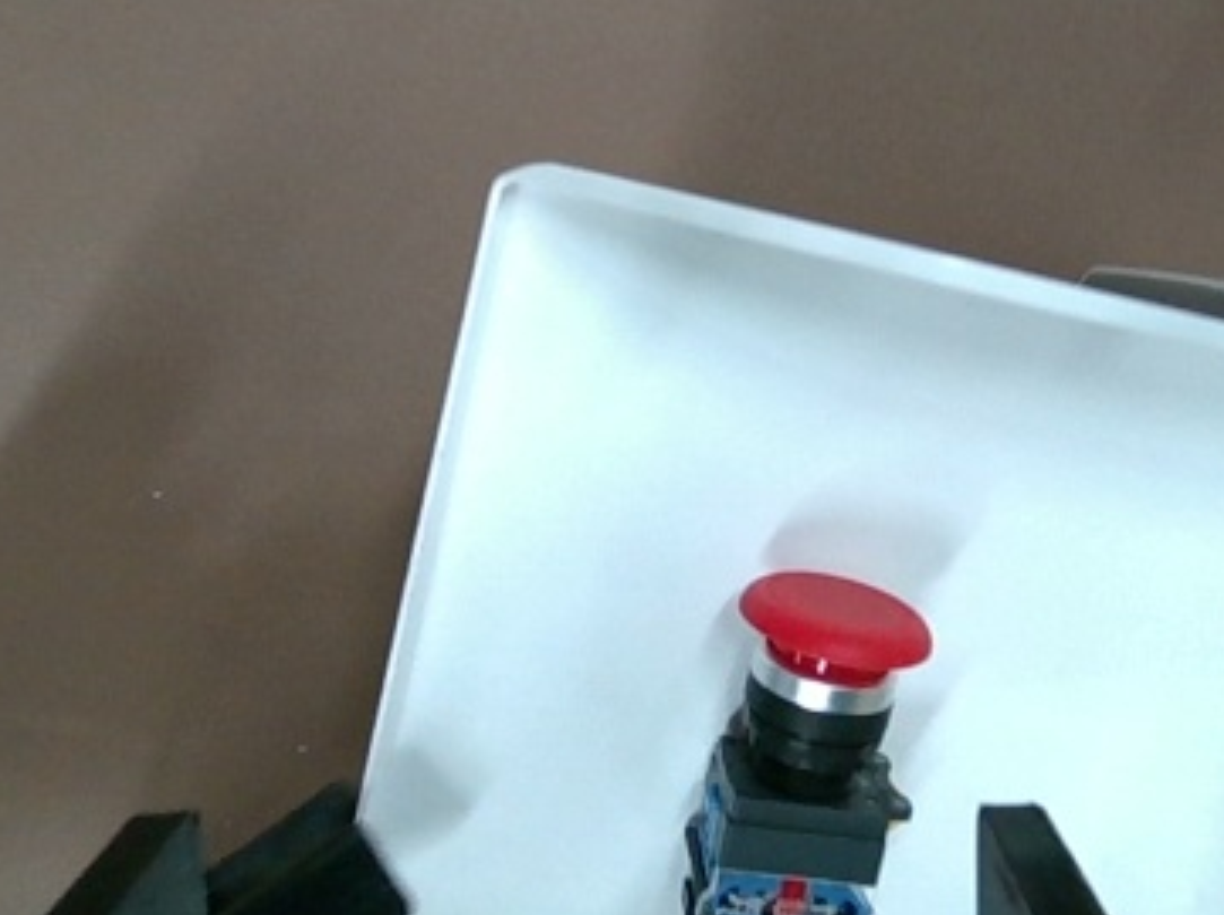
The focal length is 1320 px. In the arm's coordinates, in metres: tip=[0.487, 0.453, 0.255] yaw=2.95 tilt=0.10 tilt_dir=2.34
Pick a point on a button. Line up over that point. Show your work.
Button: at (812, 774)
Spot straight below the gripper: (576, 550)
Offset right in the image: about 0.045 m
Offset up in the image: about -0.040 m
Image right, in the arm's axes = (cos(yaw), sin(yaw)) = (cos(2.95), sin(2.95)) = (-0.982, 0.190)
Image up, in the arm's axes = (-sin(yaw), cos(yaw)) = (-0.190, -0.982)
Move = offset right * image right + offset up * image up = 0.045 * (-0.982, 0.190) + (-0.040) * (-0.190, -0.982) = (-0.037, 0.048) m
Goal = tip + move = (0.487, 0.453) + (-0.037, 0.048) = (0.450, 0.501) m
Length of the move = sqrt((-0.037)^2 + 0.048^2) = 0.061 m
Lined up before the move (within 0.02 m)? 0.061 >= 0.02, so no
